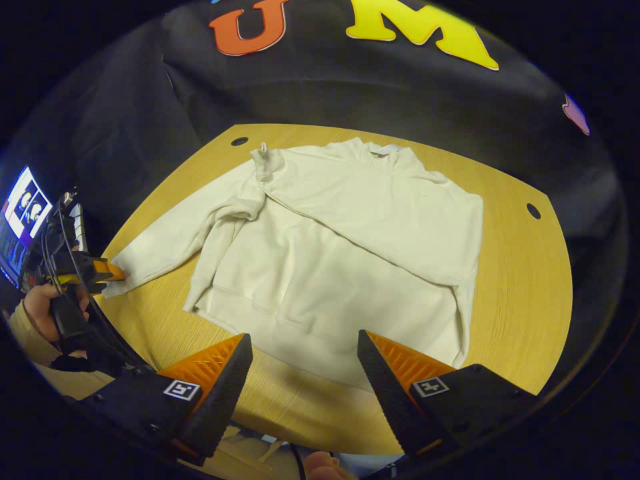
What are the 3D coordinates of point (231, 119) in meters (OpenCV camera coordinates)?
(-0.323, -0.525, 0.635)

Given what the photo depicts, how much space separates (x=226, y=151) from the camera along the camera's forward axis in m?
0.533

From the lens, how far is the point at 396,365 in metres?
0.091

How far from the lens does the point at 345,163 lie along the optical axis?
17.25 inches

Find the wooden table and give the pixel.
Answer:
(525,293)

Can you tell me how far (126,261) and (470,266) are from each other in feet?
2.081

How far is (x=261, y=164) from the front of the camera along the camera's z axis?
39.0 cm

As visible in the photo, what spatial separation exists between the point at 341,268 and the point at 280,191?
0.669 ft

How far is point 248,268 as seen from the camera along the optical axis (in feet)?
0.914

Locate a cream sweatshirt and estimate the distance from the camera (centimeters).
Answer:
(337, 253), 30.3 centimeters

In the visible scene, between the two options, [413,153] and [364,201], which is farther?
[413,153]

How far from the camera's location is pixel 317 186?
1.284 feet

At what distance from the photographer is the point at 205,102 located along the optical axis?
1.861 ft

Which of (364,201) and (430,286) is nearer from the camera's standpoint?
(430,286)

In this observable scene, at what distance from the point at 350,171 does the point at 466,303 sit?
347 mm

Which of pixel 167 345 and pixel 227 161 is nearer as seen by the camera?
pixel 167 345

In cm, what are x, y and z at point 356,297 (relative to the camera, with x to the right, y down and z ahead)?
(4.7, 8.2, 26.1)

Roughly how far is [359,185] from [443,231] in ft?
0.594

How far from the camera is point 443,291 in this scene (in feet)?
0.827
